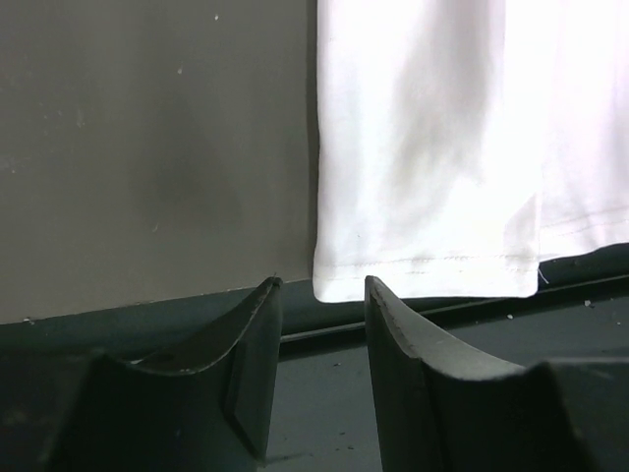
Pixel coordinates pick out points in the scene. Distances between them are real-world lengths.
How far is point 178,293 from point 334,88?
10.8 centimetres

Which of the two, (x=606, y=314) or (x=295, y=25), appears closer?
(x=295, y=25)

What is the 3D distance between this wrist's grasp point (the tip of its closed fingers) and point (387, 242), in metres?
0.04

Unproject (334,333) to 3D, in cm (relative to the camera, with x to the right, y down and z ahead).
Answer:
(0.8, 5.0, 19.6)

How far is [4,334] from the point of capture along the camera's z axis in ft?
0.51

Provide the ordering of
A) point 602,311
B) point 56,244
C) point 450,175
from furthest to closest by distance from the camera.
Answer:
point 602,311 → point 450,175 → point 56,244

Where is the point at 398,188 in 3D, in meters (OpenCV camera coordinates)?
(0.035, -0.021, 0.170)

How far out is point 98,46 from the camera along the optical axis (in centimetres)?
13.1

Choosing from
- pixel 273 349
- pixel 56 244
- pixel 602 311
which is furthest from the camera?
pixel 602 311

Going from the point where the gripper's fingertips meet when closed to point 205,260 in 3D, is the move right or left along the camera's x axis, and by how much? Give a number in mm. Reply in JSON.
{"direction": "left", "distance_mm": 50}

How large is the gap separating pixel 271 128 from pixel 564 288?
0.640ft

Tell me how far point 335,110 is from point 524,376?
0.436ft

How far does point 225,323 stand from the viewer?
0.320ft

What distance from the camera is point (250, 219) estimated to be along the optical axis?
0.537ft

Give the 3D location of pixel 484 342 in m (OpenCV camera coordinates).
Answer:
(0.094, 0.061, 0.218)

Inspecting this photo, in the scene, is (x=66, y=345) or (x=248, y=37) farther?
(x=66, y=345)

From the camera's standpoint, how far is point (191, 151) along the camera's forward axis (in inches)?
5.88

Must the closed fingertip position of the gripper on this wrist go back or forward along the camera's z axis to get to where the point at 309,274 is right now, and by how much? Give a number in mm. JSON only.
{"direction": "forward", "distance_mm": 30}

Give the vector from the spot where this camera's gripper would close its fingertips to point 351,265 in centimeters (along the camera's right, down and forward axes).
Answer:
(1.4, -0.6, 2.8)

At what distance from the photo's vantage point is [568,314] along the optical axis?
0.23 metres

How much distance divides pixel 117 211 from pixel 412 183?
123 millimetres

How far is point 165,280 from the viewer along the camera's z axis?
16.4cm

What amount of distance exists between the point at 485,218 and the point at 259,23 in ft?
0.42

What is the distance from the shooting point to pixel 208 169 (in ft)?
0.50

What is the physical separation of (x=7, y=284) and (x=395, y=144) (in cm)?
16.6

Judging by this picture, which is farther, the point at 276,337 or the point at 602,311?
the point at 602,311

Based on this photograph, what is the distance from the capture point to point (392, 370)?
0.285 ft
